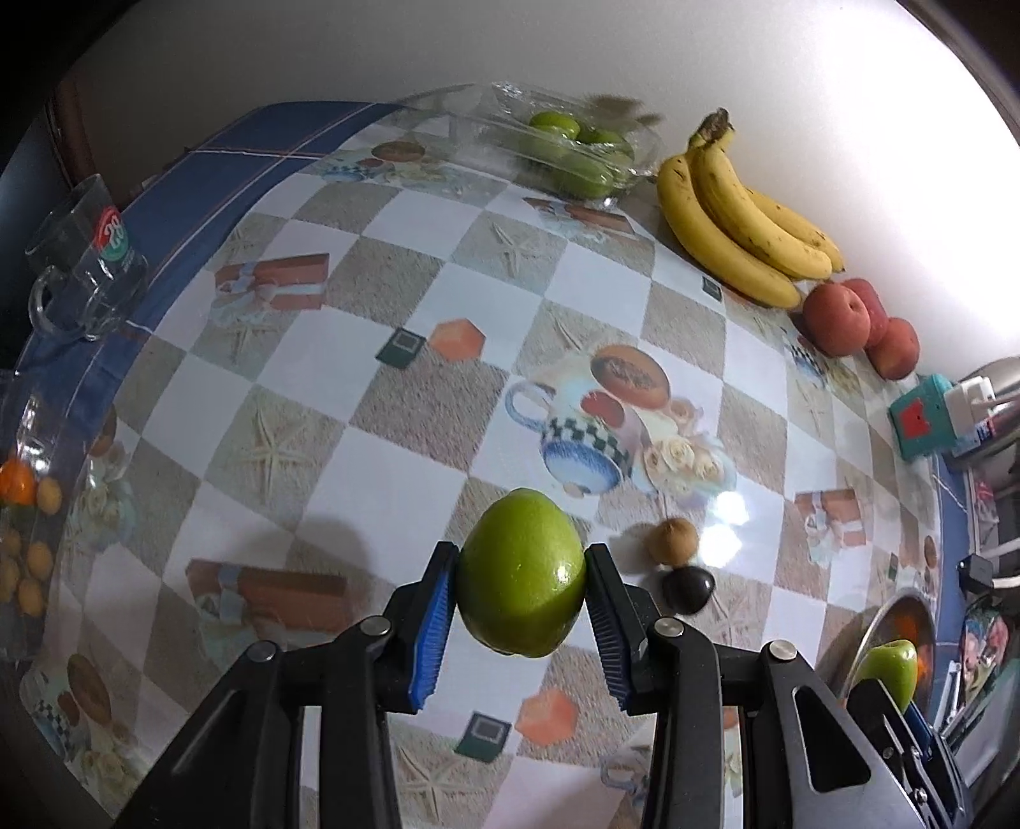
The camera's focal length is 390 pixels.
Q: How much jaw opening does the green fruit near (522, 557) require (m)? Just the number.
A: 0.04
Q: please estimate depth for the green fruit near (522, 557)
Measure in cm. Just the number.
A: 10
